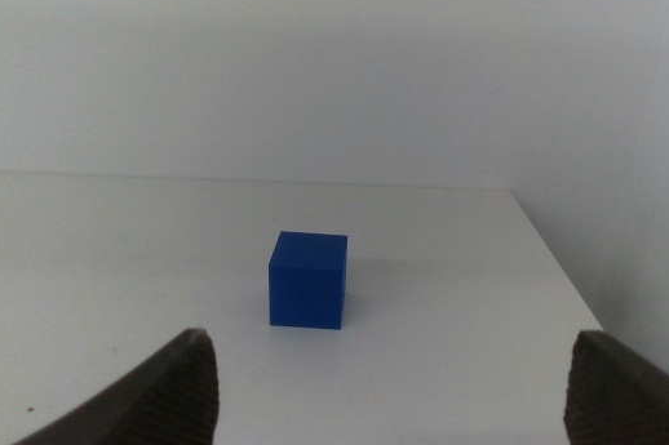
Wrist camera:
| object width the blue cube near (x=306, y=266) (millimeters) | 51 |
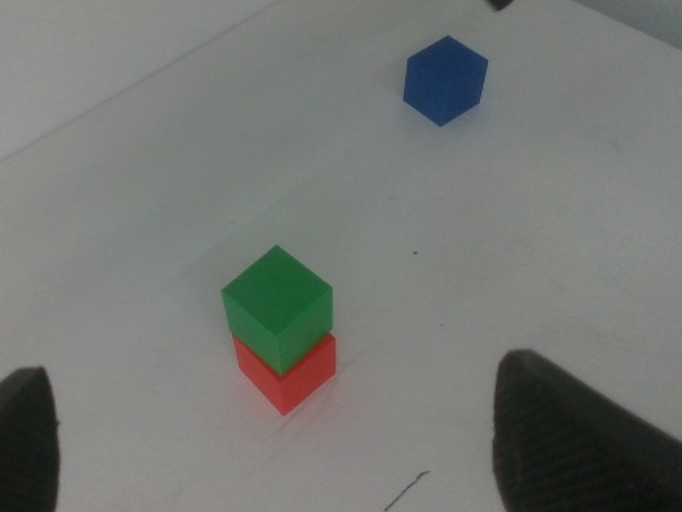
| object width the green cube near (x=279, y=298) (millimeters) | 70 |
